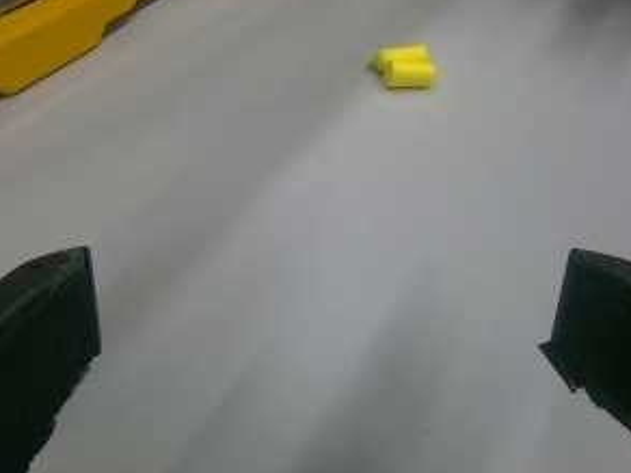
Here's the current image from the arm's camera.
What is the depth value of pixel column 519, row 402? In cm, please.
It's about 14.9 cm away.
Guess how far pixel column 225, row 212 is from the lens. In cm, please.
Roughly 17.7 cm from the viewpoint.
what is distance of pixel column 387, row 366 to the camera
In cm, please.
About 15.0 cm from the camera.
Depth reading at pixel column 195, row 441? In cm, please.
The camera is 13.0 cm from pixel column 195, row 441.
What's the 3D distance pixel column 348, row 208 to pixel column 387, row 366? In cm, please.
About 6.3 cm, straight-line.
